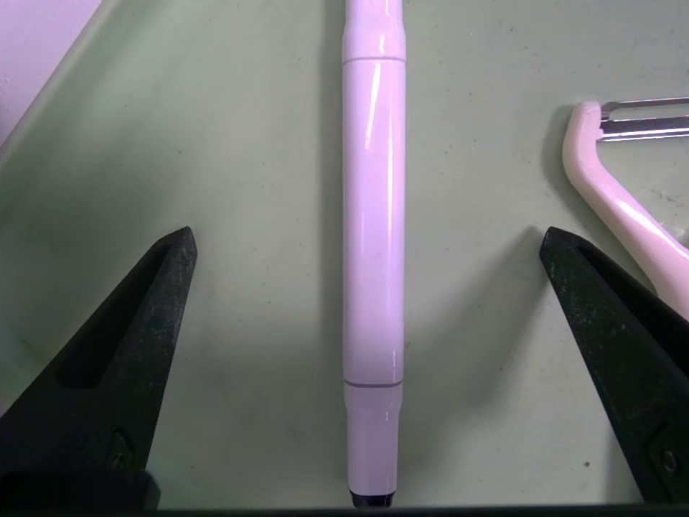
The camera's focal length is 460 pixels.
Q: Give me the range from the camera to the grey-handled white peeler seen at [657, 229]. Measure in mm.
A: It's 117 mm away.
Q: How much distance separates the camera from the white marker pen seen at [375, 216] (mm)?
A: I'd estimate 115 mm.
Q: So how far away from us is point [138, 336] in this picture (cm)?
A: Maybe 8.3 cm.
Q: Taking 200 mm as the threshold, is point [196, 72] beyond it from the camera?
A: no
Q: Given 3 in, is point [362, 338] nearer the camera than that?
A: no
